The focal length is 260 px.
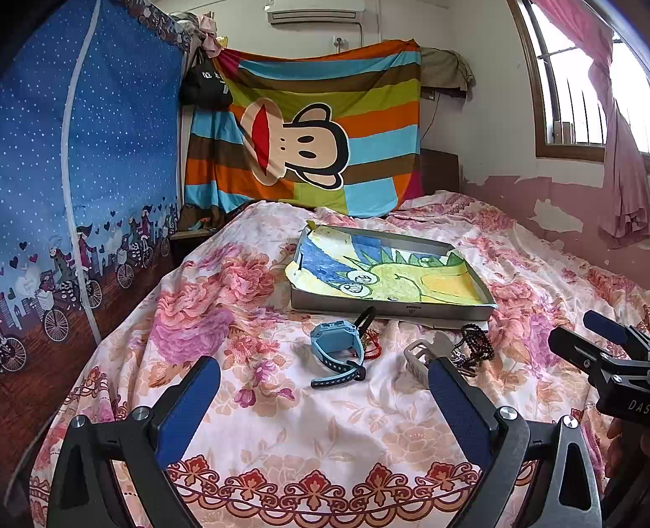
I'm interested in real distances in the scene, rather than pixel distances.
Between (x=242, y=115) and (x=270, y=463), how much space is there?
5.603 feet

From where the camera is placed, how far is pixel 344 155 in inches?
60.65

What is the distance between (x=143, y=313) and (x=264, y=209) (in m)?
0.52

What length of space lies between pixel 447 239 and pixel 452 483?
910mm

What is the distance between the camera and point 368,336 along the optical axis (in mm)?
340

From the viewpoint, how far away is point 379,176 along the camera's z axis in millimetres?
1477

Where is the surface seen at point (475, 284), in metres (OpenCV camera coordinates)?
(0.302, 0.035, 0.457)

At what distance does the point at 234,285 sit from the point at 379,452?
0.35 m

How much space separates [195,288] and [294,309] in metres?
0.20

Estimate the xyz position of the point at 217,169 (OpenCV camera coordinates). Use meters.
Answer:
(-0.607, -0.551, 1.311)

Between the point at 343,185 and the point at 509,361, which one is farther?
the point at 343,185

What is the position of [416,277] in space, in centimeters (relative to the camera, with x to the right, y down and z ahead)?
(18.2, 2.4, 49.0)

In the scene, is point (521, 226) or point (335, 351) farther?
point (521, 226)

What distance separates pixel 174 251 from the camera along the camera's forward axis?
3.841 feet

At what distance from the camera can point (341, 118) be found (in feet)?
5.18

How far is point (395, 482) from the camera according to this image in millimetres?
119

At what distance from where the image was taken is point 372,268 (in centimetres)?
49.8

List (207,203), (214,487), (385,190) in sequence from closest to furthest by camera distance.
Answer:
1. (214,487)
2. (207,203)
3. (385,190)

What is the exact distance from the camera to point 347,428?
0.18m

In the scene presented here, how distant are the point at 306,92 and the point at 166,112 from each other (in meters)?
0.94

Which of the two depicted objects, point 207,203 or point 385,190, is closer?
point 207,203

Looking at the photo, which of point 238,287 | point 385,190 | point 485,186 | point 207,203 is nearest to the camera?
point 238,287

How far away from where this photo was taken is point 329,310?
0.38 meters
